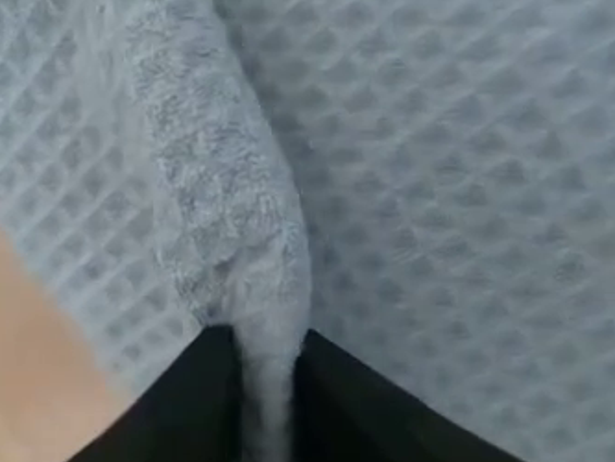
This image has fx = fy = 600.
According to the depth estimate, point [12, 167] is 132 mm from the camera.
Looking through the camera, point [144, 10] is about 109 mm away.
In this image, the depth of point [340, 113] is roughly 119 mm.
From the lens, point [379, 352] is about 124 mm away.
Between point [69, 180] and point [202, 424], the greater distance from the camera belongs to point [69, 180].
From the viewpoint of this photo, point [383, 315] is 123 mm away.
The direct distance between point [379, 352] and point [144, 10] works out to 80 mm.
